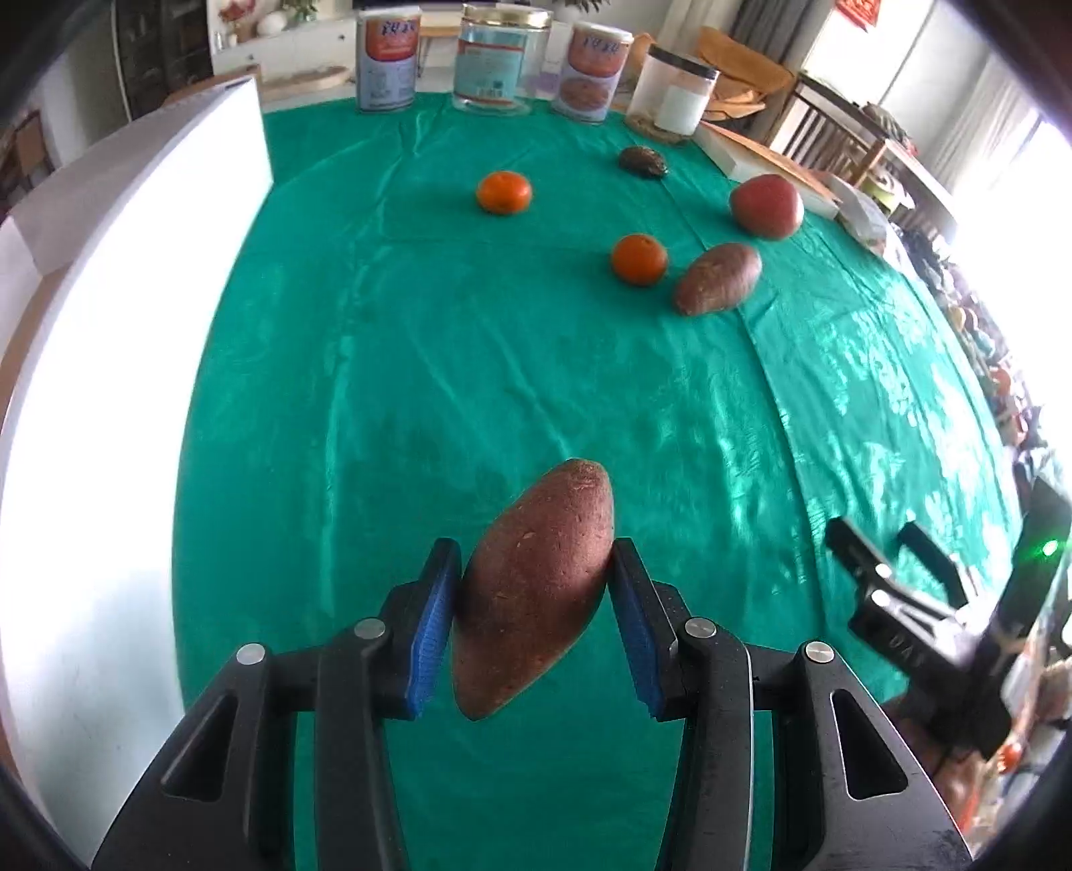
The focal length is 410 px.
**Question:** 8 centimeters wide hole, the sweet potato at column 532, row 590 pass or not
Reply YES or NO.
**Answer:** YES

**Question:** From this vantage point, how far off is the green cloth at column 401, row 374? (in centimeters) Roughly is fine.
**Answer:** about 18 centimeters

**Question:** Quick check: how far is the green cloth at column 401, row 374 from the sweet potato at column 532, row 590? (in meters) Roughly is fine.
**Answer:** about 0.13 meters

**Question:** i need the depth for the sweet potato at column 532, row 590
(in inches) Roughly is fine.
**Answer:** about 4 inches

